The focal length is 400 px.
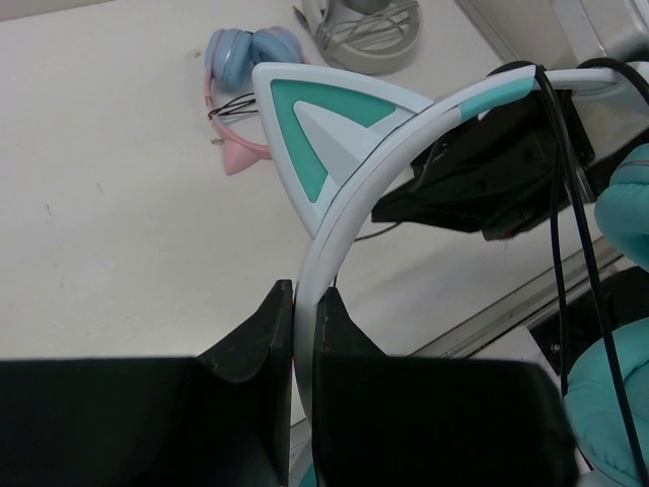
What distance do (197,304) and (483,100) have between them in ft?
1.454

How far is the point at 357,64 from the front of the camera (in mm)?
645

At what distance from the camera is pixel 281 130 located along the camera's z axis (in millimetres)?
118

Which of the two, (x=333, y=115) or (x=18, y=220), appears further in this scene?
(x=18, y=220)

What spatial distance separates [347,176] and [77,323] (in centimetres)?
46.1

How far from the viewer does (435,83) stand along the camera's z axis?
27.47 inches

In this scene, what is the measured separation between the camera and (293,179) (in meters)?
0.120

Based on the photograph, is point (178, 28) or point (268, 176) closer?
point (268, 176)

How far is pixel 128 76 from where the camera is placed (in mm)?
587

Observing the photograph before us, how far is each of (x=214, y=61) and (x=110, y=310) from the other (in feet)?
1.179

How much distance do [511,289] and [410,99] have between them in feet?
1.766

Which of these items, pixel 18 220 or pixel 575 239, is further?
pixel 575 239

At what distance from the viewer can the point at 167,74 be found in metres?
0.601

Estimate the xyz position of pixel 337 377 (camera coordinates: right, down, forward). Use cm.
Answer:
(0.1, 1.1, 3.3)

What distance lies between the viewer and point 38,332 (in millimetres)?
446

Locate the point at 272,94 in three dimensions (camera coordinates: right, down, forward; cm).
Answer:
(-1.5, -4.5, 11.7)

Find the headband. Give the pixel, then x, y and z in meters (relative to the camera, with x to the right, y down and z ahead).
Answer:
[426,124], at (0.029, -0.035, 0.113)

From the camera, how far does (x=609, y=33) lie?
0.510 ft
